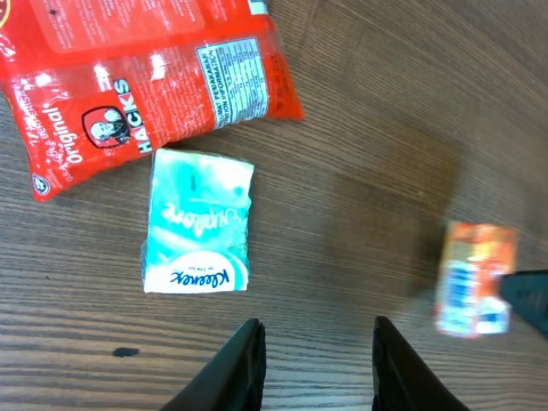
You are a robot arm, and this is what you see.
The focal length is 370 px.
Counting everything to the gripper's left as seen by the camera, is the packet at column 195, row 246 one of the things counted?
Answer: yes
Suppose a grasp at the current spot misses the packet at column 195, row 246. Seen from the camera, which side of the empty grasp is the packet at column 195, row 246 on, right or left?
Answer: left
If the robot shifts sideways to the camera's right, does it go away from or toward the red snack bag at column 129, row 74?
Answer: away from
